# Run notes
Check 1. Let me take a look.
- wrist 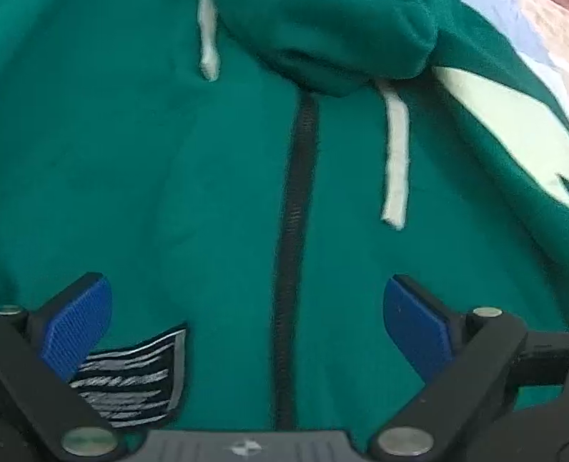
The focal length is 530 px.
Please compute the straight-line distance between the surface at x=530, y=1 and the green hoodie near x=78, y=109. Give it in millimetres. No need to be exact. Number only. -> 736
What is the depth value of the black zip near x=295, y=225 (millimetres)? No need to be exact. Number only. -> 260
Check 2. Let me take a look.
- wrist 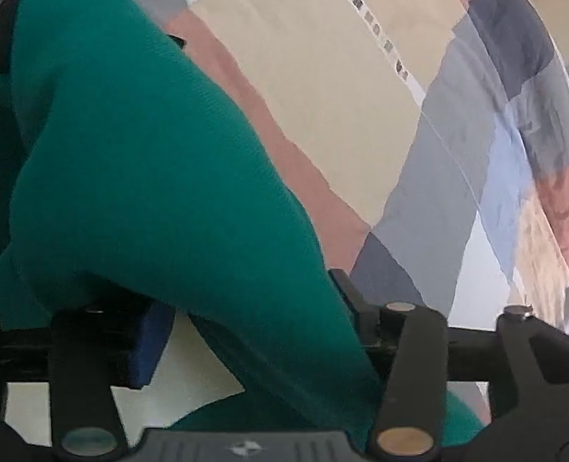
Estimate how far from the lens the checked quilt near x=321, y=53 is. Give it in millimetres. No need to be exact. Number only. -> 459
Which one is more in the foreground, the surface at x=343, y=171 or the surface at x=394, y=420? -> surface at x=394, y=420
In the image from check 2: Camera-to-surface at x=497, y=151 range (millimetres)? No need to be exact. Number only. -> 748
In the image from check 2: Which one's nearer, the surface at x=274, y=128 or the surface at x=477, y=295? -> surface at x=274, y=128
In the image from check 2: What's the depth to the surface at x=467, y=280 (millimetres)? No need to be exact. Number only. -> 620
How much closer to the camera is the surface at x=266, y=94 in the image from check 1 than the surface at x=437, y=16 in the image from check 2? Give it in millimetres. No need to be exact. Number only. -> 352
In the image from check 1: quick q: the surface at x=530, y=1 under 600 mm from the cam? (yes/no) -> no
